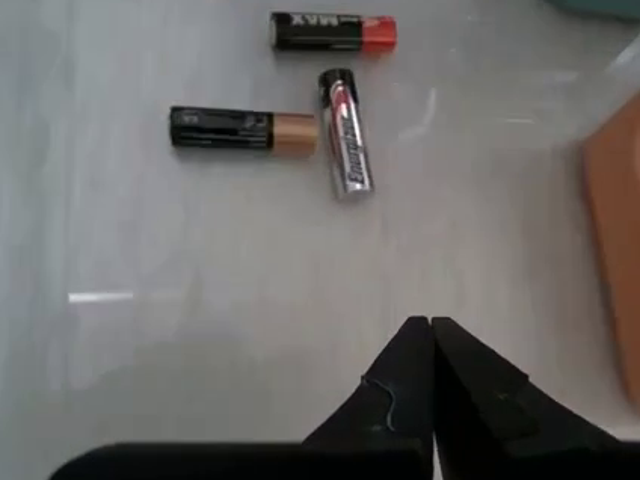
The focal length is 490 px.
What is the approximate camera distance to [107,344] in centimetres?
15.6

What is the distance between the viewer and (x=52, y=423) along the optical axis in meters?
0.148

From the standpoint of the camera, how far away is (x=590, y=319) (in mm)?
194

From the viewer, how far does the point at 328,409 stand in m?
0.164

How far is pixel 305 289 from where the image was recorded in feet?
0.566

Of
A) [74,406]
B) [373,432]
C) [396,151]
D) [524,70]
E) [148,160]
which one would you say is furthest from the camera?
[524,70]

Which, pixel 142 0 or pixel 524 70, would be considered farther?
pixel 524 70

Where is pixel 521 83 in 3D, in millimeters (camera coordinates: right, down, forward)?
(92, -71, 217)

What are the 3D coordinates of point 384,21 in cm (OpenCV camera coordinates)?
(2.6, -8.6, 19.4)

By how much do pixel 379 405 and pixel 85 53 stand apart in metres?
0.165

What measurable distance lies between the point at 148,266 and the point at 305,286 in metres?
0.051

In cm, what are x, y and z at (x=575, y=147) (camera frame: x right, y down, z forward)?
(11.8, -4.3, 21.5)

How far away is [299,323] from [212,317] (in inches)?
1.12

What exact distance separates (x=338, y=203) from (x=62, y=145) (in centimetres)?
9.2

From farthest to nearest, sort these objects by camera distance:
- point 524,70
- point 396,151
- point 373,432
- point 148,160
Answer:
point 524,70, point 396,151, point 148,160, point 373,432

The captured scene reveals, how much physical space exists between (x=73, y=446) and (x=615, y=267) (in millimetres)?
198

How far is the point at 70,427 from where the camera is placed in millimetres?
148

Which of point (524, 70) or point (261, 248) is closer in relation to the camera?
point (261, 248)

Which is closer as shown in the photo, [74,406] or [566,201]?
[74,406]

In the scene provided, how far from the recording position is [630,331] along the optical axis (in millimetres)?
176

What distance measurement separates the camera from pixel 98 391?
0.152 metres

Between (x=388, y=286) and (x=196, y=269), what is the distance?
0.067m

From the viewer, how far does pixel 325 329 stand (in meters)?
0.170
